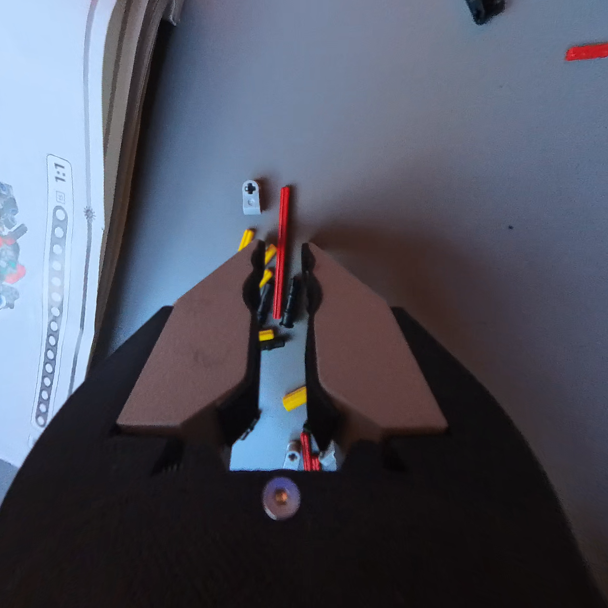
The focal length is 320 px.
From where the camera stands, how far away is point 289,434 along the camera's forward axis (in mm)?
182

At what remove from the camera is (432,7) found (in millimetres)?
124

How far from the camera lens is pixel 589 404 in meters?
0.17

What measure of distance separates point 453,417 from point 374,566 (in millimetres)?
33

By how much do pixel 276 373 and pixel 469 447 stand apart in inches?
4.60

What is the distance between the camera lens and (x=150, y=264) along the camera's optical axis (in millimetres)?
157

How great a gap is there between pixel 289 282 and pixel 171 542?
0.12 metres

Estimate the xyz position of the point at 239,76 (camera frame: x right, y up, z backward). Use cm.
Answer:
(-3.0, 10.2, -13.2)

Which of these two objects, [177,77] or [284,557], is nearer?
[284,557]

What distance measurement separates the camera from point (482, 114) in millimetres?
135

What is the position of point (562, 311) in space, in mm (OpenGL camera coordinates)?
(119, -2, -159)

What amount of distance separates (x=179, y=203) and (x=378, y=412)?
13.1 centimetres

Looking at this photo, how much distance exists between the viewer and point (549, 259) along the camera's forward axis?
0.15 metres

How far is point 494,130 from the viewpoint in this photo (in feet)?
0.45

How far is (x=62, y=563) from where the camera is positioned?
0.147 feet

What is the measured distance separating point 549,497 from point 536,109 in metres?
0.15

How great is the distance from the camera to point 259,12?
0.409ft

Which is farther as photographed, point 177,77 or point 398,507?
point 177,77

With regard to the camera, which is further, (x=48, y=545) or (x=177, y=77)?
(x=177, y=77)

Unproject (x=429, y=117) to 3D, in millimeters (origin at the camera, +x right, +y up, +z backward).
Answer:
(54, 82, -136)
